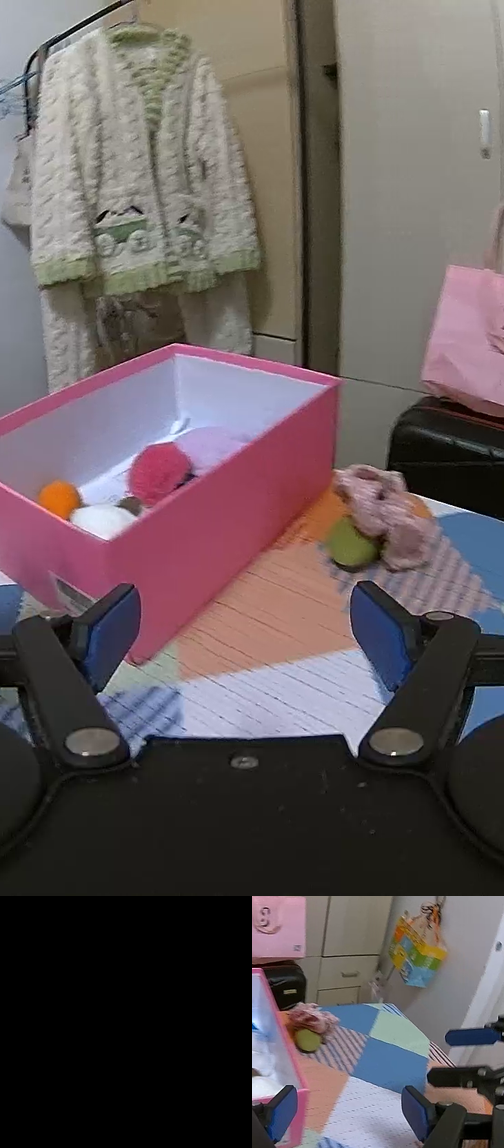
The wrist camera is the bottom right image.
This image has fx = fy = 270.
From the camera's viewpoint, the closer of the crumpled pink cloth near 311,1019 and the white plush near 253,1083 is the white plush.
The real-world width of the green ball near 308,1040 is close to 46 mm.
